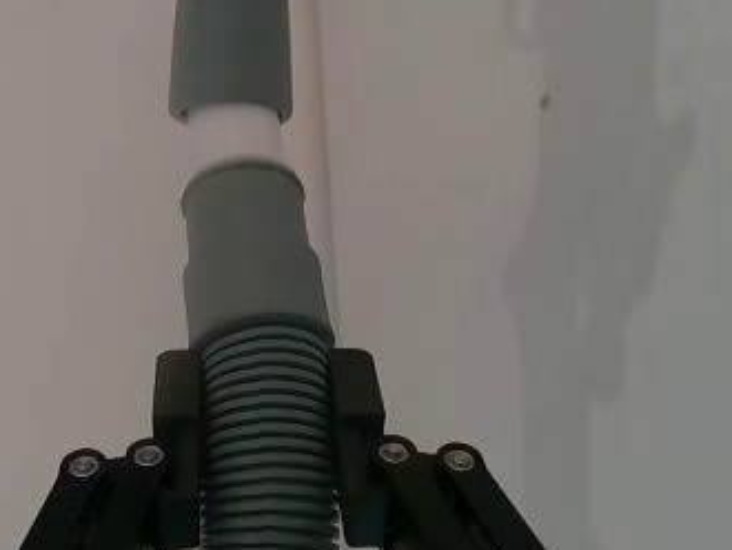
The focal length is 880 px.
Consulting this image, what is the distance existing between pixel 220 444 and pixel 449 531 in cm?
3.9

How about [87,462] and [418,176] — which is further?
[418,176]

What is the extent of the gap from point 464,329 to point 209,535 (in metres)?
0.21

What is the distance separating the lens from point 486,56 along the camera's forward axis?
14.23 inches

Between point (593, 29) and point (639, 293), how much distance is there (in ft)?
0.34

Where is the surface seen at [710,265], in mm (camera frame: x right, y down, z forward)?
(110, -3, 298)

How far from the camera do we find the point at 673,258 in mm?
308

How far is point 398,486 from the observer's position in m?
0.14

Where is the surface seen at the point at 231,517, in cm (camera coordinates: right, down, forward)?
(-2.2, 3.9, 13.9)

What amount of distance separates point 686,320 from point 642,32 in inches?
4.24

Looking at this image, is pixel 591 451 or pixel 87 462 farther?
pixel 591 451

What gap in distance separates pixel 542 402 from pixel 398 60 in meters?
0.16

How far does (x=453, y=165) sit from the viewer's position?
0.36 metres

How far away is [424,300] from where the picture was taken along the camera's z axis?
0.36 m

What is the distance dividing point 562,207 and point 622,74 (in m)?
0.05

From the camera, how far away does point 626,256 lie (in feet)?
1.04

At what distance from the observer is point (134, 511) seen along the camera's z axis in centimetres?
12.7

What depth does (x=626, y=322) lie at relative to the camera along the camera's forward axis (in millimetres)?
312

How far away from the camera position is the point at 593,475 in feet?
1.00

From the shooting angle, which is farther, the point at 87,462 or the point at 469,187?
the point at 469,187

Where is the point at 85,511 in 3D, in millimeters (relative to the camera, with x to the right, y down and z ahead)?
(-41, 35, 125)
